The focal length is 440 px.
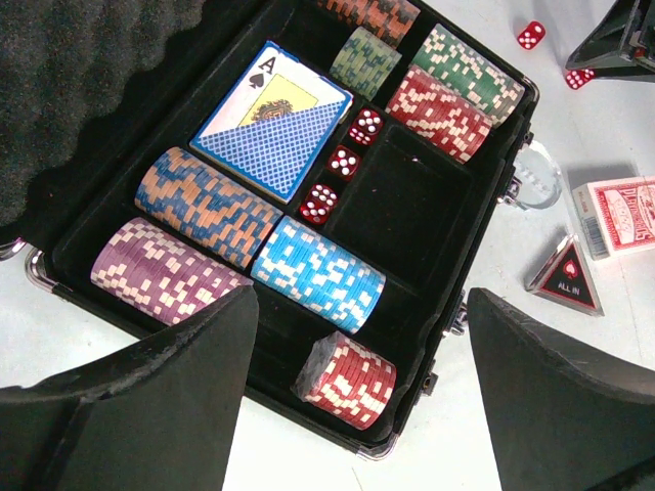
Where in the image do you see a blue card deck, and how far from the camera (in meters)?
[274,122], 0.273 meters

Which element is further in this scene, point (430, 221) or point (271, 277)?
point (430, 221)

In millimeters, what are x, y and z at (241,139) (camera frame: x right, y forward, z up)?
(-50, 265, 63)

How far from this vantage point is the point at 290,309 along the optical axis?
0.255 m

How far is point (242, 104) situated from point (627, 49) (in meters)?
0.289

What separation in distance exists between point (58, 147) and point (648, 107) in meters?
0.512

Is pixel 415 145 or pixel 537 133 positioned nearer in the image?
pixel 415 145

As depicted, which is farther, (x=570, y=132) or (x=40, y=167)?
(x=570, y=132)

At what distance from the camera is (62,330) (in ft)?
0.796

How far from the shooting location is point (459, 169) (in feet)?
0.995

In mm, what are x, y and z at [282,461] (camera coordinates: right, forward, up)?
(-25, 254, -124)

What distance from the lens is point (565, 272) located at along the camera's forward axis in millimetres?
334

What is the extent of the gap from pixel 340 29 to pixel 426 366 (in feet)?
0.777

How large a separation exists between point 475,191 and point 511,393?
21.4cm

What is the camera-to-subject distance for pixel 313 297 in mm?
240

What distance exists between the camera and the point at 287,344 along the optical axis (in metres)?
0.260

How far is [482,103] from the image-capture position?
310 mm

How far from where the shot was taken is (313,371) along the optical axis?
231 mm
